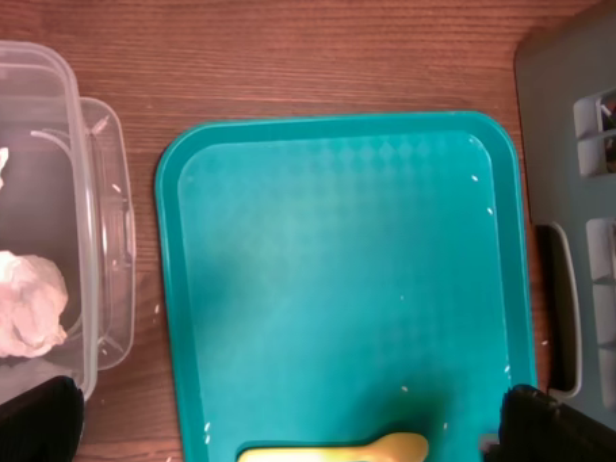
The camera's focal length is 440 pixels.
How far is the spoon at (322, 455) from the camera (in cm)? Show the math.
True size ≈ 15.9 cm
Opposite edges: (238, 458), (426, 453)
Apparent size = sqrt((426 - 238)^2 + (458 - 453)^2) = 188 px
Distance from the camera = focal length * true size / apparent size = 440 * 15.9 / 188 = 37.2 cm
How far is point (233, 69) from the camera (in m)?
0.34
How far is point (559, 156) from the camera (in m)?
0.36
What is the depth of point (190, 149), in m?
0.32
